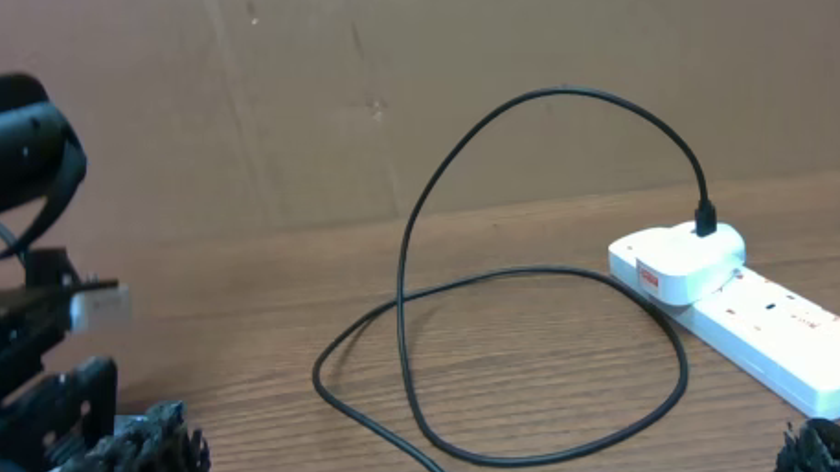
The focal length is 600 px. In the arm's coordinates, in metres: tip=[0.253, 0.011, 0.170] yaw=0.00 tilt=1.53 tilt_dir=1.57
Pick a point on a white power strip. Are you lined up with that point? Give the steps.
White power strip: pixel (818, 360)
Spot straight below the gripper: below the picture
Gap right in the picture ≈ 0.149 m
Gap up in the picture ≈ 0.188 m
Picture right, in the arm's axes = (cos(yaw), sin(yaw)) = (cos(0.00), sin(0.00)) = (1.000, 0.000)
Picture up, in the arm's axes = (-sin(yaw), cos(yaw)) = (0.000, 1.000)
Move = gap right · picture right + gap up · picture up = 0.149 · (1.000, 0.000) + 0.188 · (0.000, 1.000) = (0.149, 0.188) m
Goal = tip + move = (0.253, 0.011) + (0.149, 0.188) = (0.402, 0.199) m
Distance to move = √(0.149² + 0.188²) = 0.240 m
Lined up (within 0.02 m)? 0.240 ≥ 0.02, so no
